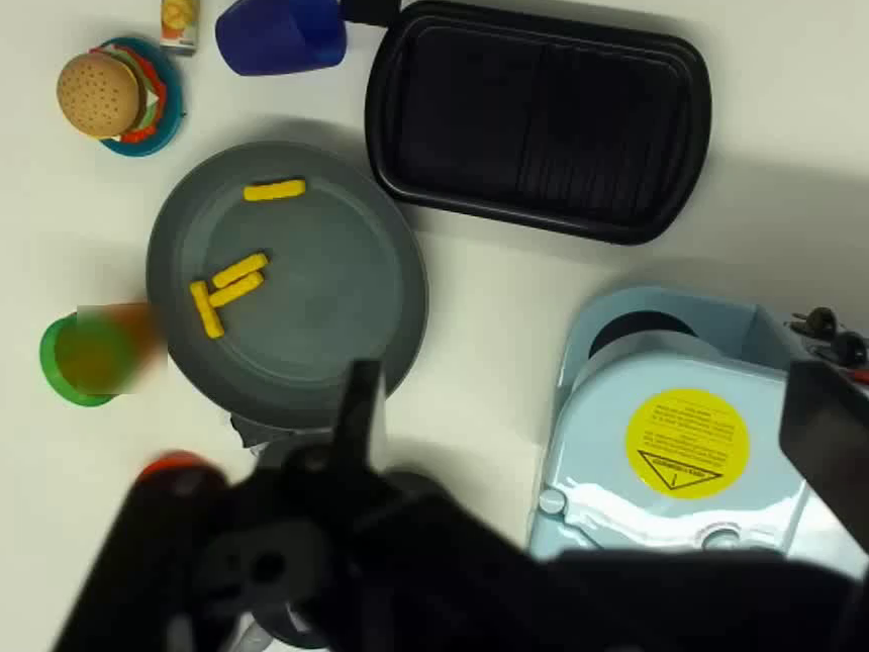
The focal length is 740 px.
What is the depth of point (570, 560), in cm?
9.5
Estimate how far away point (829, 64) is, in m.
0.530
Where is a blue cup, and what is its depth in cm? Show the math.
Pixel: (279, 31)
Edge pixels: (228, 65), (336, 1)
Size in the image = sqrt((336 - 228)^2 + (65 - 1)^2) = 126 px
Actual size ≈ 9.7 cm
Distance = focal length * actual size / size in the image = 740 * 9.7 / 126 = 57.0 cm
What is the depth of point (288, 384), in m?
0.678
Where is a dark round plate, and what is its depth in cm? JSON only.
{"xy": [333, 311], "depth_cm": 65.7}
